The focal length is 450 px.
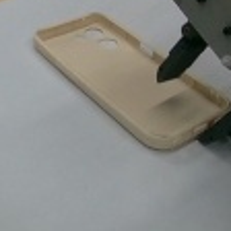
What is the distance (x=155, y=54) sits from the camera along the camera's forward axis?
404 mm

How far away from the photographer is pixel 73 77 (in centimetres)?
36.5

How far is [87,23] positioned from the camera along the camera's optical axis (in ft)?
1.430

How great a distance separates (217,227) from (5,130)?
0.498ft

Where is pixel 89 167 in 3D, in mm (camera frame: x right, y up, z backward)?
(-18, -35, -299)

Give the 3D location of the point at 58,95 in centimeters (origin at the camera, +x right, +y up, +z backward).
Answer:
(-4.6, 1.6, -35.3)

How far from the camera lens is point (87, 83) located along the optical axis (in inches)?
14.04

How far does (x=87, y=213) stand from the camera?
270mm

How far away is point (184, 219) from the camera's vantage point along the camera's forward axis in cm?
27.8

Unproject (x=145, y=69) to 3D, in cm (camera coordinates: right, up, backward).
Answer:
(2.3, 3.9, -39.4)

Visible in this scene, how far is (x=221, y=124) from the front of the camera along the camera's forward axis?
318 millimetres

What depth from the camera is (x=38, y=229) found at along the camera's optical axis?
25.5 centimetres

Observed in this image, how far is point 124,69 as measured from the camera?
39.1 cm
